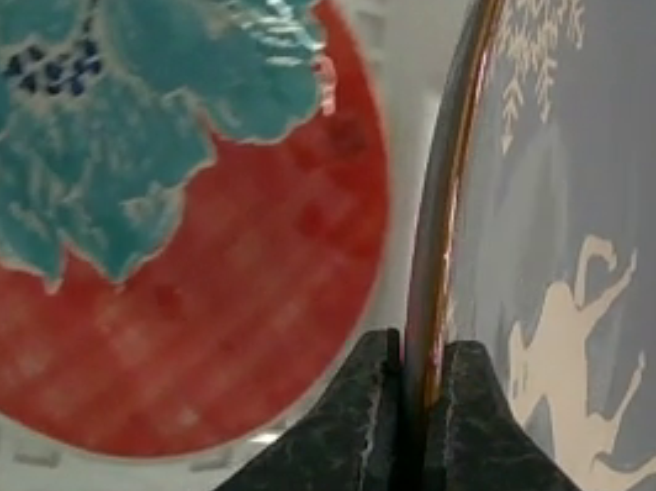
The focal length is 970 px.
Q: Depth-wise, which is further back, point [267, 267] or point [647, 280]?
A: point [267, 267]
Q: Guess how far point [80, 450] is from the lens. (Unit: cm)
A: about 33.5 centimeters
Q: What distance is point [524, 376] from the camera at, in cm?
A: about 19.6 centimeters
